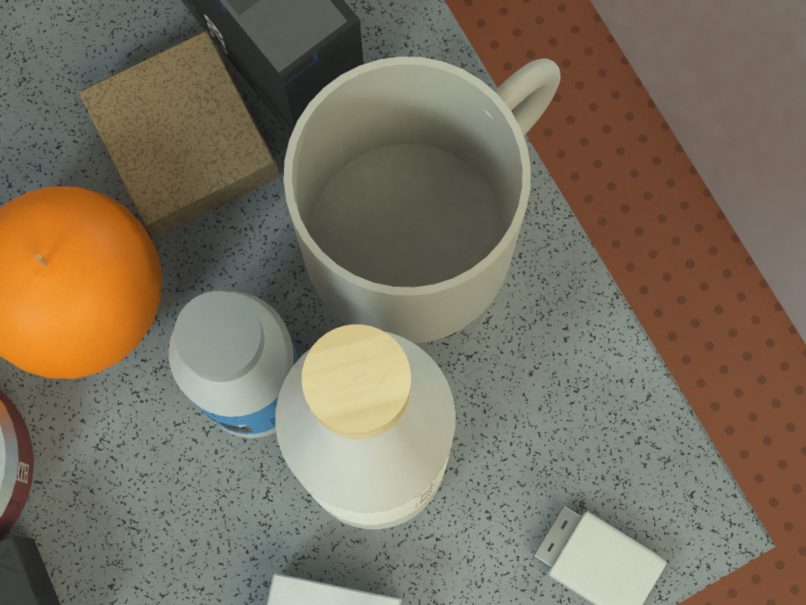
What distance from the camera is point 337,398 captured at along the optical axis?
0.427 meters

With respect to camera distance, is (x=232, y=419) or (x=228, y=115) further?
(x=228, y=115)

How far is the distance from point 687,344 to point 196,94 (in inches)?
31.07

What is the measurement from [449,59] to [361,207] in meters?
0.078

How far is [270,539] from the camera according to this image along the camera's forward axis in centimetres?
64.9

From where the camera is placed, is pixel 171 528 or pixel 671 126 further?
pixel 671 126

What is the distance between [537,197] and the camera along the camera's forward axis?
0.676 m

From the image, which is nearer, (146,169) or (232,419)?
(232,419)

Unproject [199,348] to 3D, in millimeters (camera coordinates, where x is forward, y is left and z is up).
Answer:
(536, 70, -16)

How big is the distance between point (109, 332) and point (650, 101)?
0.886m

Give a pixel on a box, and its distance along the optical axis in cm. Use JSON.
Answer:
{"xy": [179, 134], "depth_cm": 65.6}

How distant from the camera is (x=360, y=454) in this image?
0.476m

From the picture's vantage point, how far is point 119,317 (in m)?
0.608

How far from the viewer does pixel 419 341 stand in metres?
0.660

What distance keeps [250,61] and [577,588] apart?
25.2 centimetres

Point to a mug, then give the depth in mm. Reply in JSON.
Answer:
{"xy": [413, 191], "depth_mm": 673}

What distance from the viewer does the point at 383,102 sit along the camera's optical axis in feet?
2.025

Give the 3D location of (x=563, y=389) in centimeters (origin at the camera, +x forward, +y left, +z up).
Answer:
(66.0, -6.8, -3.7)

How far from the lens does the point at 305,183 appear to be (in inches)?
24.55
